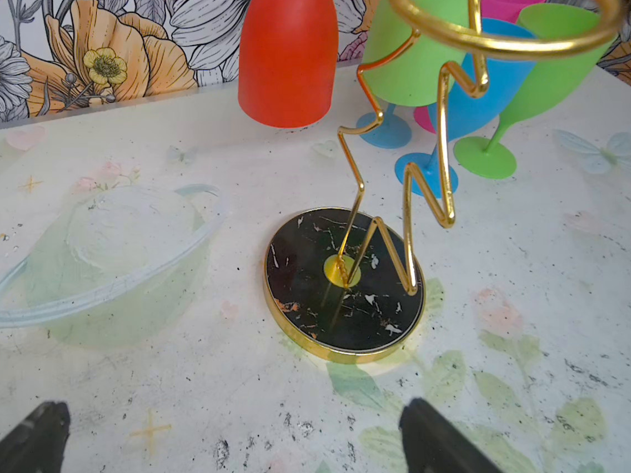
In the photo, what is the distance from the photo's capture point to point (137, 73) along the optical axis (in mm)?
528

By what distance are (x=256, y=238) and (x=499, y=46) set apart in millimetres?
350

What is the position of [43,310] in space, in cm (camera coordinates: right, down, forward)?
(-26.6, 6.9, 32.4)

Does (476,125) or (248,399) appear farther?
(476,125)

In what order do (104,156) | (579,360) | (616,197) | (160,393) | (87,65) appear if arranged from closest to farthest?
(160,393) → (579,360) → (104,156) → (87,65) → (616,197)

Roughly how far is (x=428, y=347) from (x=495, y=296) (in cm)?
9.4

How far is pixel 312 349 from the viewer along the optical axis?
0.348 meters

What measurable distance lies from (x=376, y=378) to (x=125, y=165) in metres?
0.369

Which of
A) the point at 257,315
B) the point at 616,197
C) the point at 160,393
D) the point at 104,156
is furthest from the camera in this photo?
the point at 616,197

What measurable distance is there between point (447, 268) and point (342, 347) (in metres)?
0.157

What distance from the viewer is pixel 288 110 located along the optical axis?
298 mm

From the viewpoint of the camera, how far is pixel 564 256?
1.535ft

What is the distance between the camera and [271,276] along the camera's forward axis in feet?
1.201

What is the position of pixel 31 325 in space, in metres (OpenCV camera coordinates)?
(-0.271, 0.081, 0.314)

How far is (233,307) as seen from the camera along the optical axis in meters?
0.363

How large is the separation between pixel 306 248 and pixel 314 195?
9.4 centimetres

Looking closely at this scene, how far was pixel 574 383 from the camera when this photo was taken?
384 mm

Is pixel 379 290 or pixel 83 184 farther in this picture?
pixel 83 184

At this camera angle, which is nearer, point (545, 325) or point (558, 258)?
point (545, 325)

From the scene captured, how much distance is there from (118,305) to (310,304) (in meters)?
0.187

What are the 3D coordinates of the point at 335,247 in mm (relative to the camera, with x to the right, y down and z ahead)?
(16, 10, 399)

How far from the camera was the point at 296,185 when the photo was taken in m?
0.470

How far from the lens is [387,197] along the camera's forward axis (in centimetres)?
48.0
